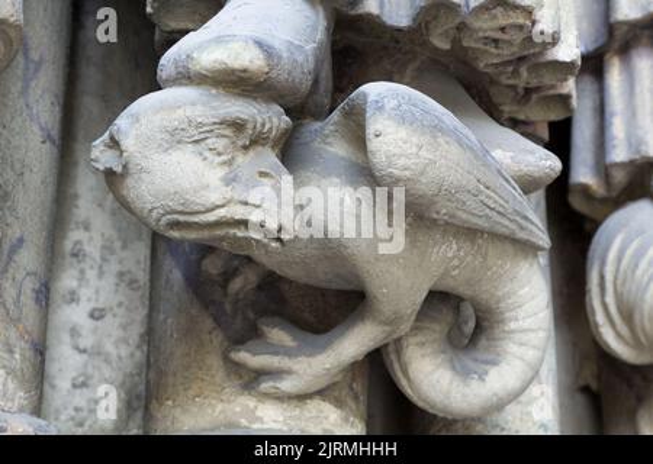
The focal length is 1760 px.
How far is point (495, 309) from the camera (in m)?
1.692
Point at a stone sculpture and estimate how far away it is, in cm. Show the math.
Pixel: (350, 157)
Edge pixels: (124, 113), (546, 331)
Apparent span = sqrt((546 - 124)^2 + (331 - 113)^2) = 475 px
True span ≈ 42.0 cm
Depth = focal length * true span / apparent span = 1760 * 42.0 / 475 = 155.6 cm
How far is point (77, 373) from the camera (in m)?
1.711
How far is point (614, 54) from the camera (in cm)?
193.3
